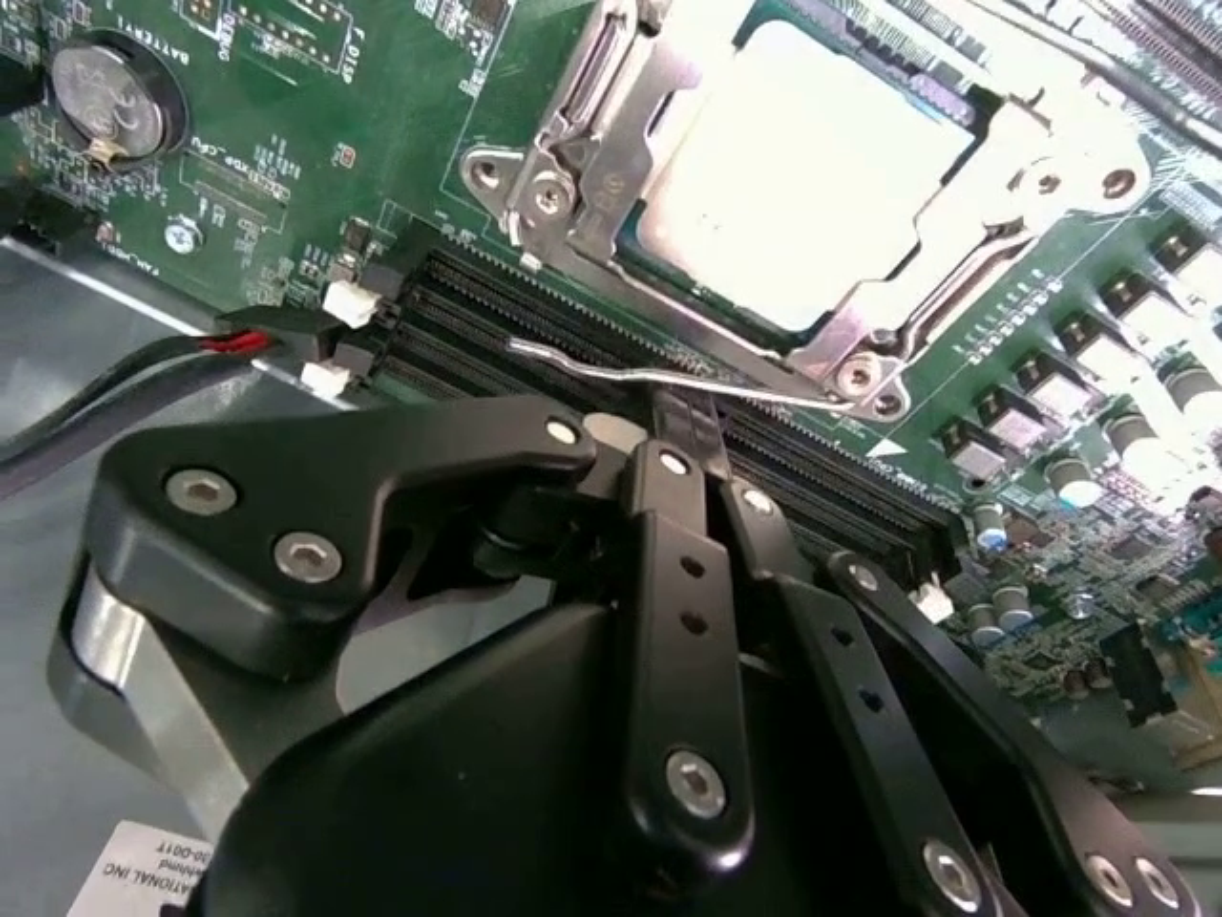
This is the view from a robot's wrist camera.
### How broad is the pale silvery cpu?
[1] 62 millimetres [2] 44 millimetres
[2]

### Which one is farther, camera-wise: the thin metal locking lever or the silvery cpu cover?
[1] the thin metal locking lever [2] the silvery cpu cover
[1]

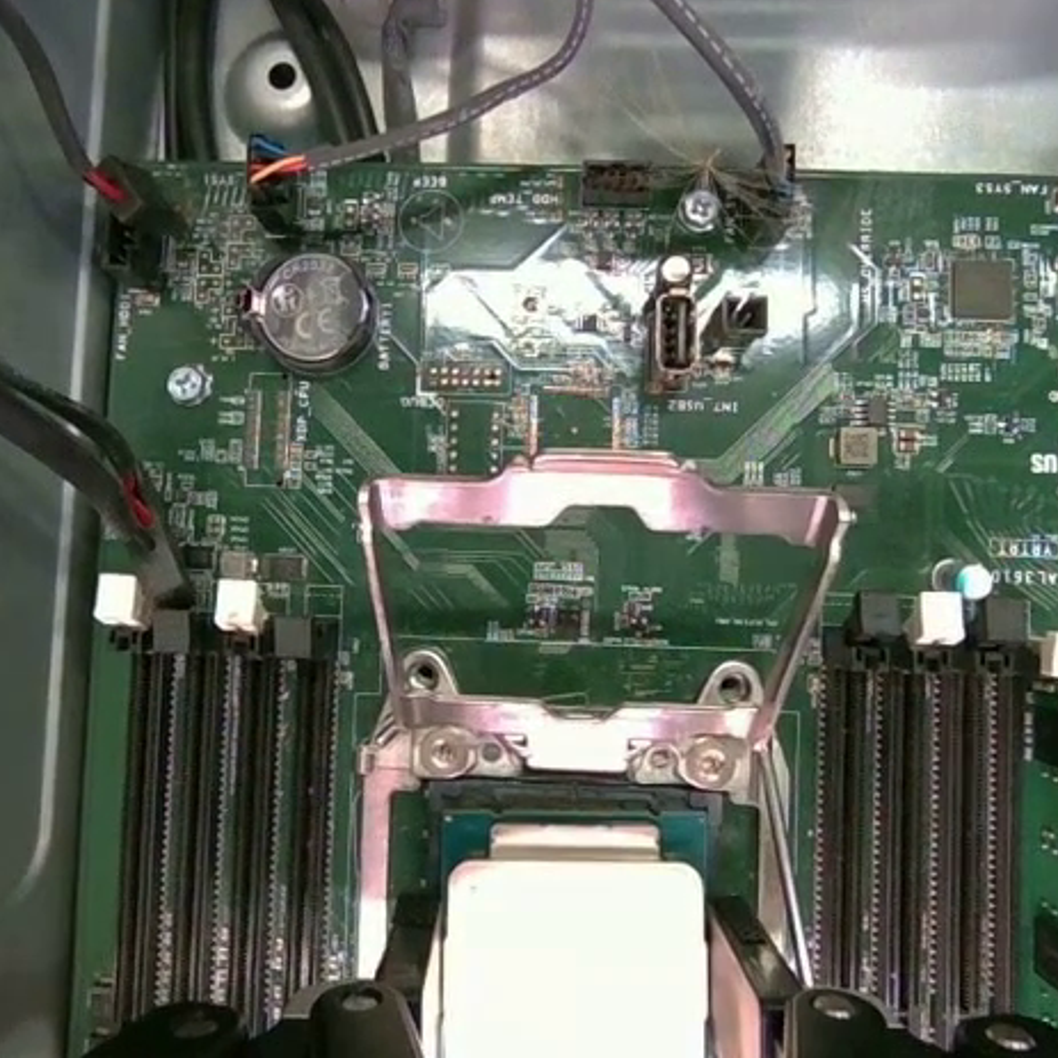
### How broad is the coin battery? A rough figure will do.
24 millimetres

